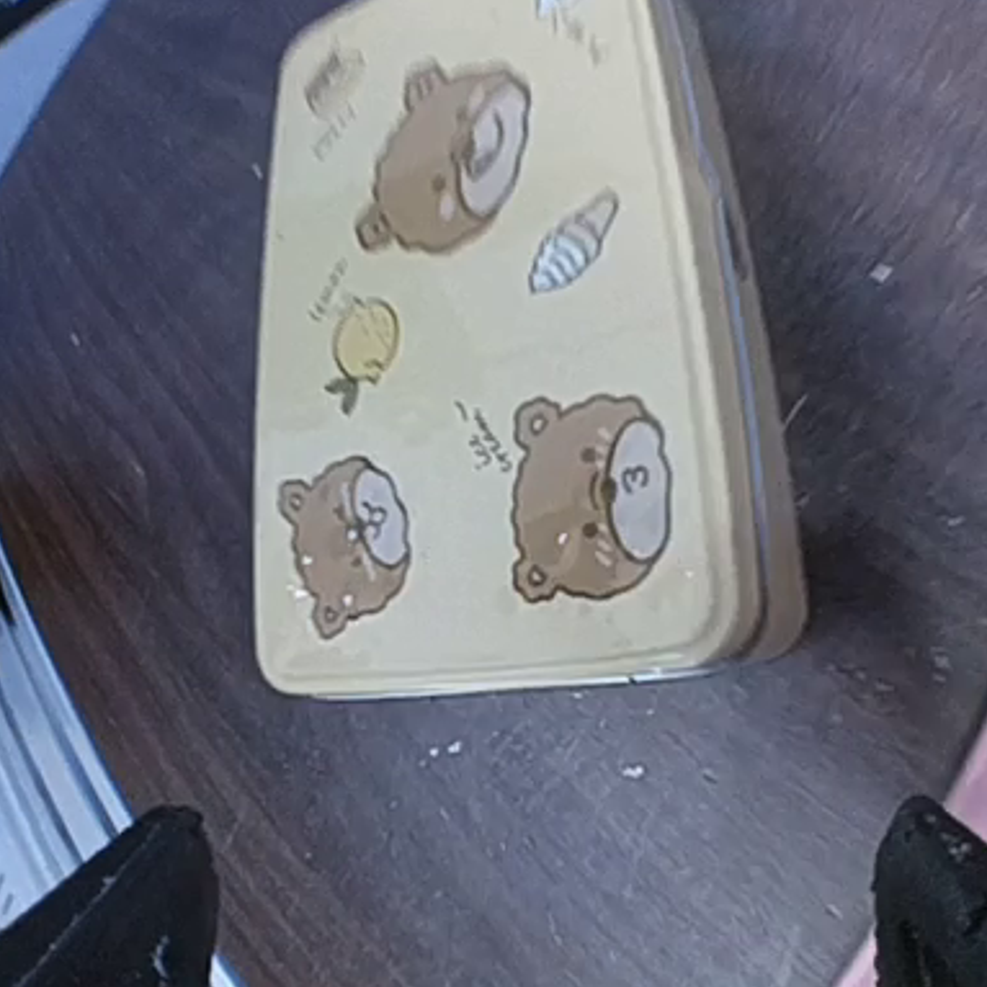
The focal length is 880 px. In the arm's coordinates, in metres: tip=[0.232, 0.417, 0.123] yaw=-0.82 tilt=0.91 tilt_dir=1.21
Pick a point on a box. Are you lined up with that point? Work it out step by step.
Box: at (521, 462)
Where the gripper would land if it went straight down: (771, 784)
Offset right in the picture ~ -0.030 m
Offset up in the picture ~ 0.066 m
Picture right, in the arm's axes = (cos(yaw), sin(yaw)) = (cos(-0.82), sin(-0.82)) = (0.682, -0.731)
Picture up, in the arm's axes = (-sin(yaw), cos(yaw)) = (0.731, 0.682)
Move = offset right * picture right + offset up * picture up = -0.030 * (0.682, -0.731) + 0.066 * (0.731, 0.682) = (0.028, 0.067) m
Goal = tip + move = (0.232, 0.417) + (0.028, 0.067) = (0.260, 0.484) m
Distance to move = sqrt(0.028**2 + 0.067**2) = 0.073 m
Lined up (within 0.02 m)? 0.073 >= 0.02, so no
